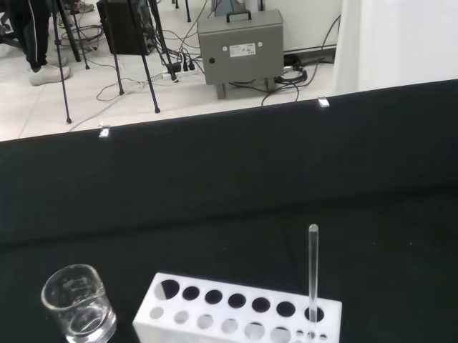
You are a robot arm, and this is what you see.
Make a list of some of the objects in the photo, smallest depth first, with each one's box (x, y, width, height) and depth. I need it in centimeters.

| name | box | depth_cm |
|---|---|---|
| glass test tube | [308, 224, 10, 99] | 37.0 |
| white test tube rack | [133, 273, 209, 70] | 51.0 |
| clear glass beaker | [41, 264, 76, 79] | 58.7 |
| gray metal box | [198, 10, 85, 75] | 231.9 |
| black tripod | [127, 0, 33, 113] | 270.7 |
| white power strip | [162, 60, 37, 20] | 278.7 |
| black speaker box | [97, 0, 57, 55] | 288.7 |

